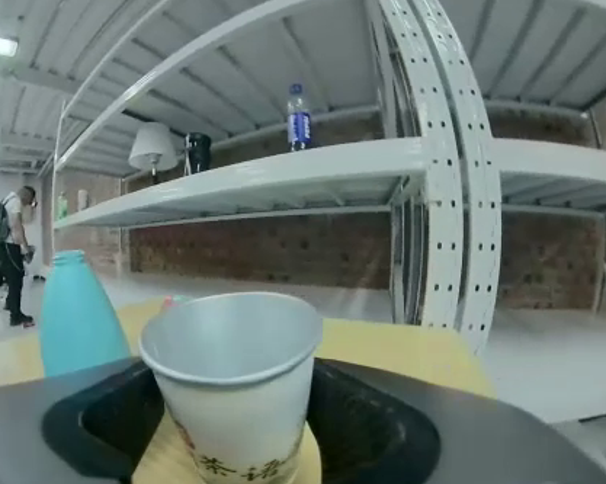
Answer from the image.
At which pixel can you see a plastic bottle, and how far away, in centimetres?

x=298, y=117, 48.7 cm

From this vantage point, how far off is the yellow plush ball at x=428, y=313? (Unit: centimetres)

Not found.

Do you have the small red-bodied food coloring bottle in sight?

No.

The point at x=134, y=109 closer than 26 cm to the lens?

No.

